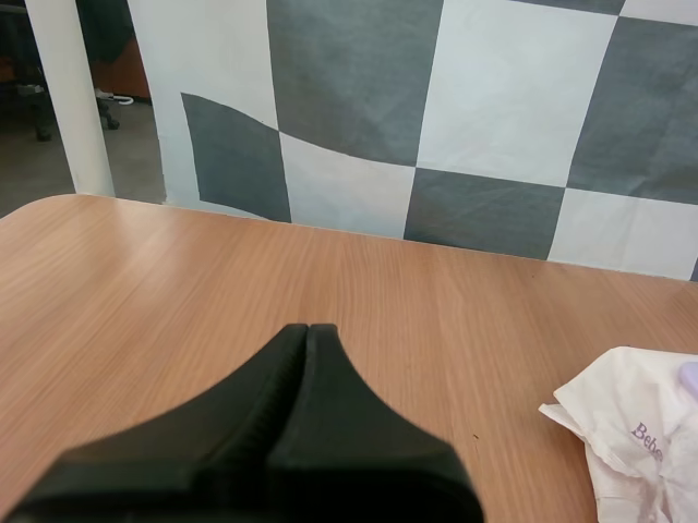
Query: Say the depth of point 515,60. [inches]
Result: 15.3 inches.
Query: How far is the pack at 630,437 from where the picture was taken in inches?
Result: 9.1 inches.
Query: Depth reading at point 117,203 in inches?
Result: 17.5 inches.
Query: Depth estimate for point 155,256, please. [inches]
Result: 14.9 inches.
